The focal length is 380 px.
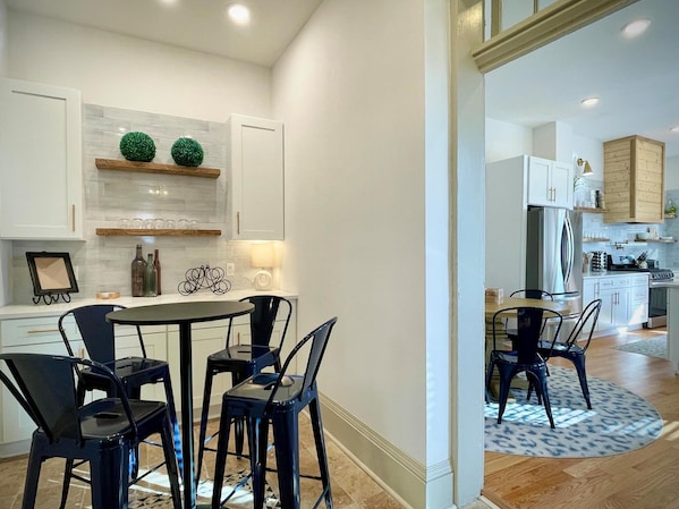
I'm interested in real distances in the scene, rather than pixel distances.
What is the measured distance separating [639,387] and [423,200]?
340 centimetres

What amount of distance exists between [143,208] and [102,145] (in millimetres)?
580

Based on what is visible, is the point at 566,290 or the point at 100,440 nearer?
the point at 100,440

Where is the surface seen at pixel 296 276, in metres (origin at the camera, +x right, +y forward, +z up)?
(-0.37, 3.30, -0.19)

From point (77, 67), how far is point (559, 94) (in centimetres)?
476

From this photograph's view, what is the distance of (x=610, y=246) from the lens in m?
6.40

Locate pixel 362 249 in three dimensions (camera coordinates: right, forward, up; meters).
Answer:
(0.14, 2.33, 0.03)

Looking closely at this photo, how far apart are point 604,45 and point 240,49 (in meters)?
3.17

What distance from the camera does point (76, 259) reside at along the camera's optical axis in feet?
10.2

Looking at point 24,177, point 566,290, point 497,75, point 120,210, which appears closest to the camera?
point 24,177

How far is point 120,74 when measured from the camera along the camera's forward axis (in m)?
3.26

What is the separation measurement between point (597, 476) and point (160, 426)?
2.37 meters

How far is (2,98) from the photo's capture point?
8.55ft

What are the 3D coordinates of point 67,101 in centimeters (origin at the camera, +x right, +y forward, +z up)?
(-198, 280, 111)

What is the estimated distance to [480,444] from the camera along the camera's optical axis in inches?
76.9

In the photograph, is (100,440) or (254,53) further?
(254,53)

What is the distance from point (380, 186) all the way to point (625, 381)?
3476mm

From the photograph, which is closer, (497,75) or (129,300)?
(129,300)

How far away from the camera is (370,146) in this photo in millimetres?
2242

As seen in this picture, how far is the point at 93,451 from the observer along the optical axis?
4.18ft

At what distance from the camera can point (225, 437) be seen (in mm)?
1527

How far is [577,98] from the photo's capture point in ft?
14.5

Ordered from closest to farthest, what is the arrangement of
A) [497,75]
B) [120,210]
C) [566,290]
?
[120,210]
[497,75]
[566,290]
